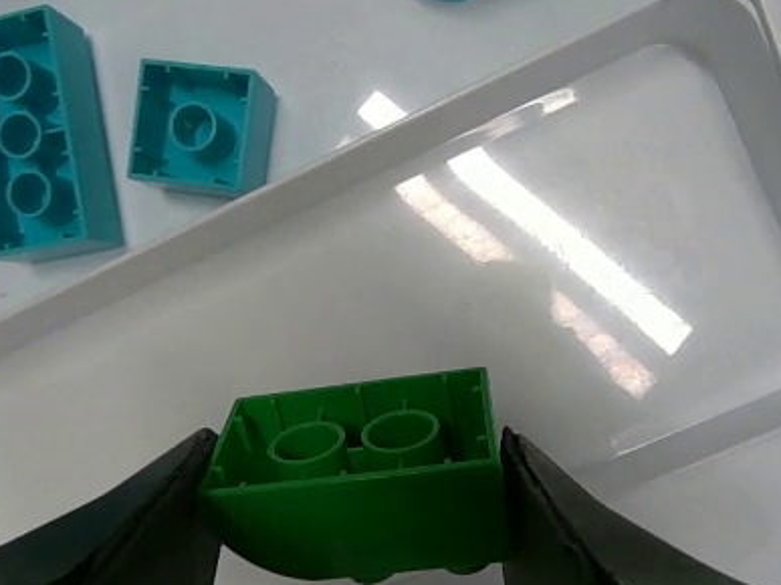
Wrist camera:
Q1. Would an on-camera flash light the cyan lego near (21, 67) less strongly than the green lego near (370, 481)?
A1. yes

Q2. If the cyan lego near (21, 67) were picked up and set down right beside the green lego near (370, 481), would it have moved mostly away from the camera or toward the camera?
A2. toward the camera

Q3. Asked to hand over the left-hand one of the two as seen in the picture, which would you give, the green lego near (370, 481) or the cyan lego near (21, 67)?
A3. the cyan lego

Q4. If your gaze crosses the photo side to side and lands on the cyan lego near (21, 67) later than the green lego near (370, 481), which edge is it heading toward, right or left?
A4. left

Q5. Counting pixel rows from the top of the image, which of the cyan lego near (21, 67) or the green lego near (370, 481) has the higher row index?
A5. the green lego

